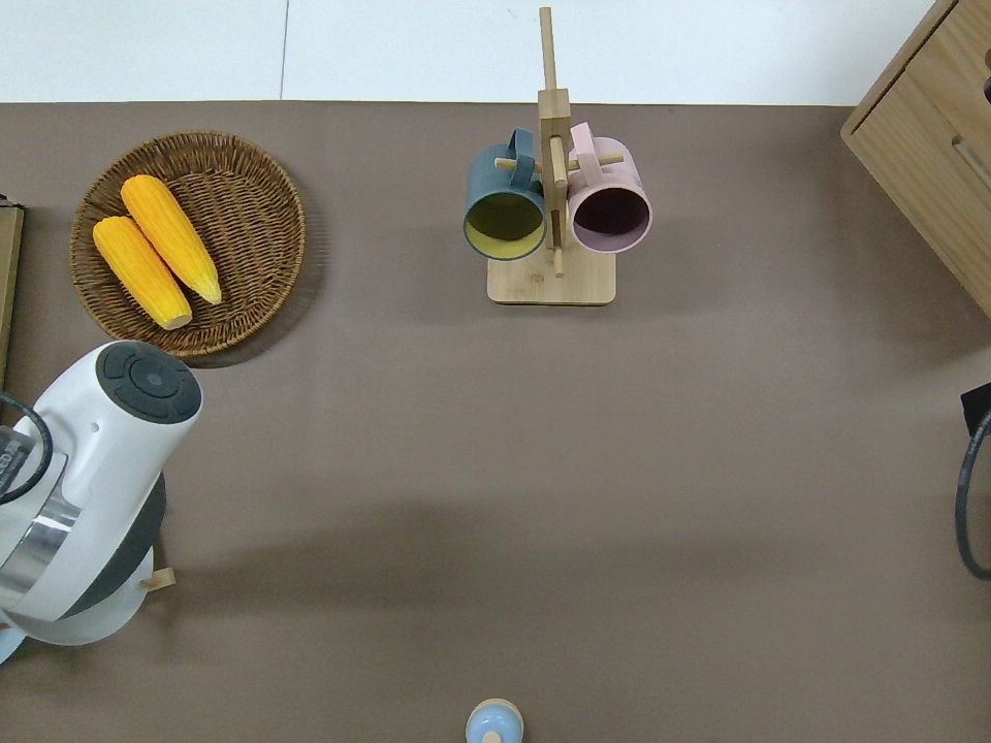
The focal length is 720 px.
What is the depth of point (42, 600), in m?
0.420
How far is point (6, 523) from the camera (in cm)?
40.2
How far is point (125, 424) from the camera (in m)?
0.445
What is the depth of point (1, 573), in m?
0.404
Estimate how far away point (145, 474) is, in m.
0.461
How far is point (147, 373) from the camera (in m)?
0.468
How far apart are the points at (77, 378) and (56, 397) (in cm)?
2.7
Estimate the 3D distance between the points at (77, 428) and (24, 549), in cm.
7.5
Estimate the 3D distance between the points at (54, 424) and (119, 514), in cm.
7.6
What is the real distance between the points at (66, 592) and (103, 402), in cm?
11.3
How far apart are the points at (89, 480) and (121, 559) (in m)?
0.053
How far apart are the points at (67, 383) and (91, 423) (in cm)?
3.5
